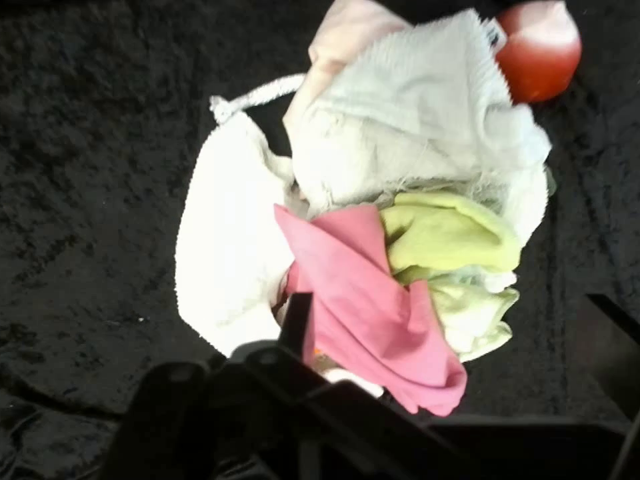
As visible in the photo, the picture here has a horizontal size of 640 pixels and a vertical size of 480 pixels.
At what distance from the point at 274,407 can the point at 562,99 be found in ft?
1.432

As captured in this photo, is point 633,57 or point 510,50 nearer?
point 510,50

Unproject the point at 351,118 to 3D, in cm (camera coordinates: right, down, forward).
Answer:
(2.4, -8.9, 35.8)

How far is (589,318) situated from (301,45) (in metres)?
0.361

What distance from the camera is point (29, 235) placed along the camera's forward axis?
504 millimetres

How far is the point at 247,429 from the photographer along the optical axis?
115 mm

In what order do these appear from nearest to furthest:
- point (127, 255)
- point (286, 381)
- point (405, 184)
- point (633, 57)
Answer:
point (286, 381) < point (405, 184) < point (633, 57) < point (127, 255)

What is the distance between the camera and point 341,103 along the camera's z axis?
0.350 meters

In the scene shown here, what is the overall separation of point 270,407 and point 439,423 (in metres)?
0.510

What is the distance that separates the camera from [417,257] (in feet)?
1.146

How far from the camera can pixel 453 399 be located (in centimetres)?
35.0

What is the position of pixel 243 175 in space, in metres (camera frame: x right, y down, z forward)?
(-0.060, -0.052, 0.394)

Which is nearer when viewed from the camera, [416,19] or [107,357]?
[416,19]

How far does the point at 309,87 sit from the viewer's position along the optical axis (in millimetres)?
376

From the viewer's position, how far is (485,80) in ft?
1.045

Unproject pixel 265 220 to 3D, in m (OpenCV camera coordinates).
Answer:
(-0.043, -0.016, 0.393)

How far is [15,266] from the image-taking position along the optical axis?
0.517 meters

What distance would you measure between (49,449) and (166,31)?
0.486 metres

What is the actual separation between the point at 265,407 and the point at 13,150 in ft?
1.551

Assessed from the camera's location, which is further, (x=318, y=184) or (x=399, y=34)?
(x=318, y=184)

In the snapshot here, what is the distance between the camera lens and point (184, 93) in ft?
1.483

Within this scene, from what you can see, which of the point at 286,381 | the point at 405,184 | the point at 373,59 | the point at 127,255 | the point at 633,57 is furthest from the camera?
the point at 127,255

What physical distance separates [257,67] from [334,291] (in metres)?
0.220
